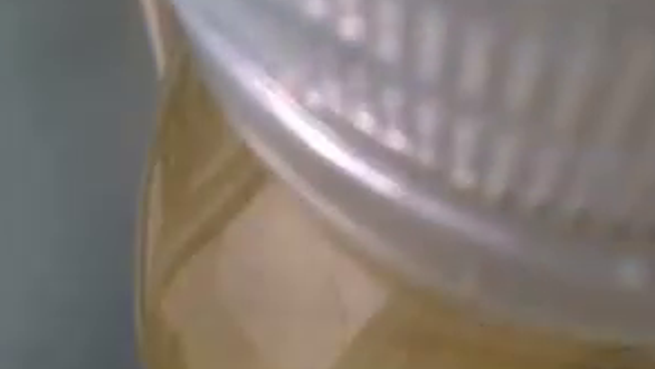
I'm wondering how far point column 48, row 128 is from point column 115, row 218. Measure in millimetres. 266 mm
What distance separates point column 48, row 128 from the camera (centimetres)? 147 cm
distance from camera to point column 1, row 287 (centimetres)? 124 cm
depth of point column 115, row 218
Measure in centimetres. 133 cm
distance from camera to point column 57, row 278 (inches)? 49 in
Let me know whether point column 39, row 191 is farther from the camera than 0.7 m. yes
